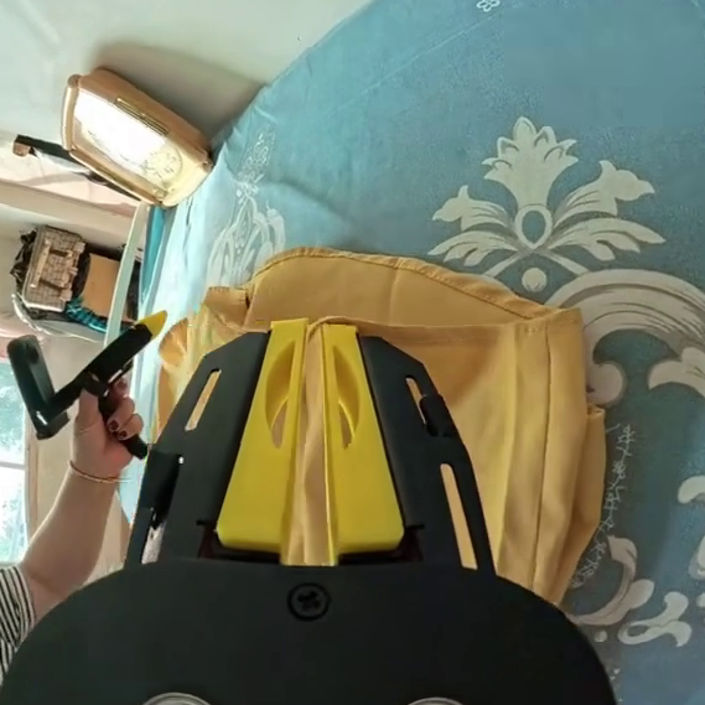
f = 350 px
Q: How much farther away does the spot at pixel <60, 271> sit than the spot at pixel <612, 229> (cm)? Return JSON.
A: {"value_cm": 139}
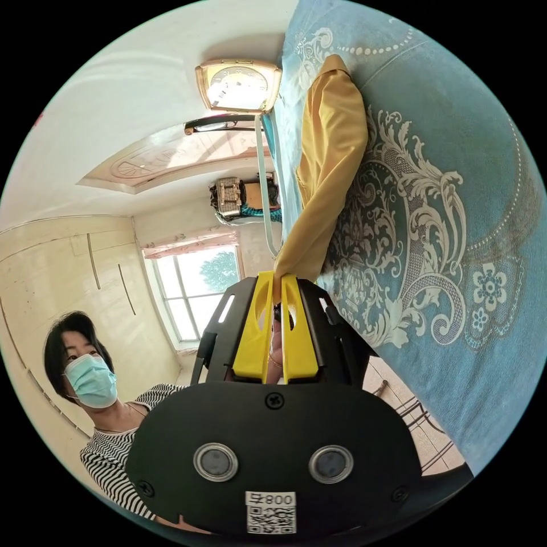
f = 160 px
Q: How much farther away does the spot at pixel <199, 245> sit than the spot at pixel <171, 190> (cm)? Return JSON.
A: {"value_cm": 87}
